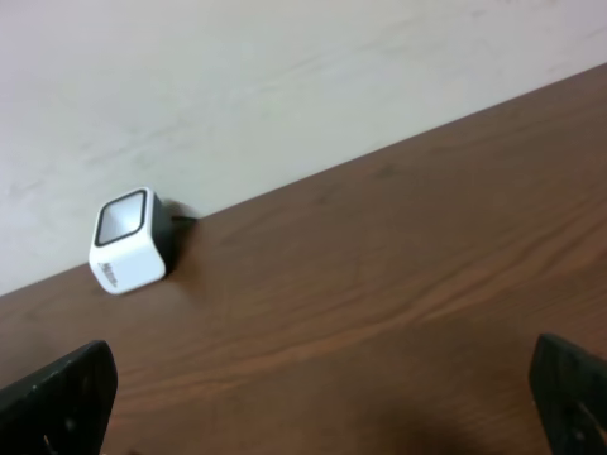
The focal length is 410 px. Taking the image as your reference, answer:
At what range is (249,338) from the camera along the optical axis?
1.220 feet

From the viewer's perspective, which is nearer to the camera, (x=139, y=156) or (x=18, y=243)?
(x=139, y=156)

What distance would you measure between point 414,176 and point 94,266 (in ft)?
1.33

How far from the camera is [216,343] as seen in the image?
0.38 m

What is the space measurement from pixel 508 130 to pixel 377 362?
362 mm

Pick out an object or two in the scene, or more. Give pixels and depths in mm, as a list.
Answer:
- small cube (128, 240): 505 mm

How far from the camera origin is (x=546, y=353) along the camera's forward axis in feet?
0.28

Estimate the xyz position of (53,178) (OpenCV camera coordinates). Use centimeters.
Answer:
(-36.1, -7.1, 60.2)

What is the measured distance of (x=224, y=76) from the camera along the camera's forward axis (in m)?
0.54

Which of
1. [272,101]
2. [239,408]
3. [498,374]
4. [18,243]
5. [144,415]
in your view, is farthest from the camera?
[18,243]

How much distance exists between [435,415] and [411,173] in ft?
1.04

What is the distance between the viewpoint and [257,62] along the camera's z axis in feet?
1.76

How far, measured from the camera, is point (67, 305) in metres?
0.57

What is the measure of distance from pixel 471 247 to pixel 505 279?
0.170 ft

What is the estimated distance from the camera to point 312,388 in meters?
0.30

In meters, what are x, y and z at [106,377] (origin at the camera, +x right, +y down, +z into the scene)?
(-0.043, 0.033, 0.091)

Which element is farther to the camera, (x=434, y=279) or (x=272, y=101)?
(x=272, y=101)

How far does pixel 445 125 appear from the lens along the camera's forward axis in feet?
1.90
